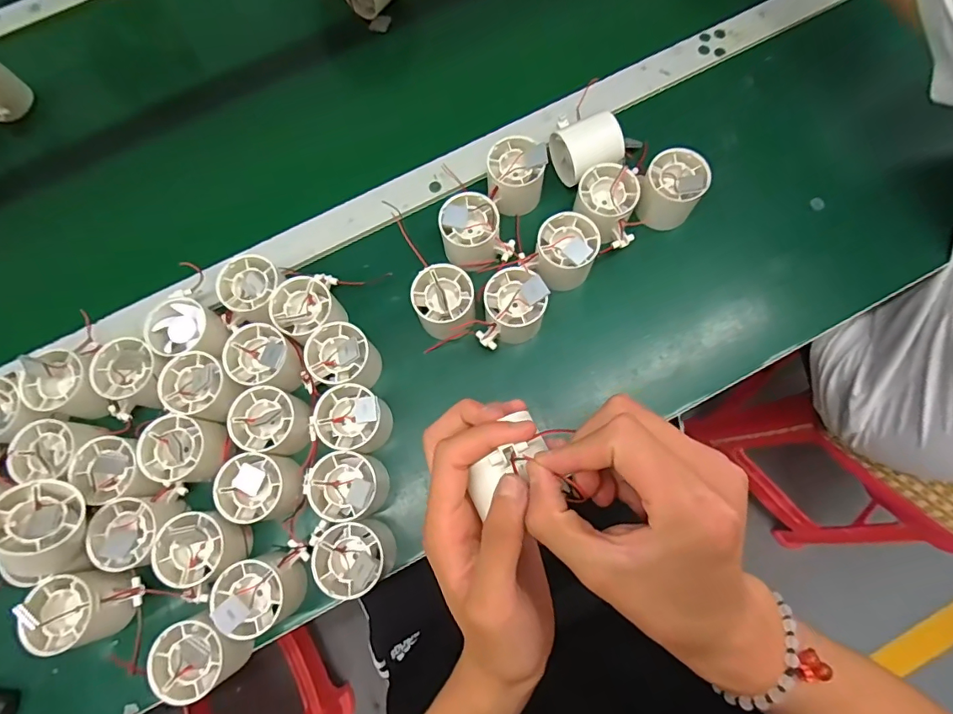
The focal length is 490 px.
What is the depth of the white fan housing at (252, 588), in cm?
38.6
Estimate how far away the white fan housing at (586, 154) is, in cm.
47.3
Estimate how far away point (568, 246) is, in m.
0.43
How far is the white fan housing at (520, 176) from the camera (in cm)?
46.9
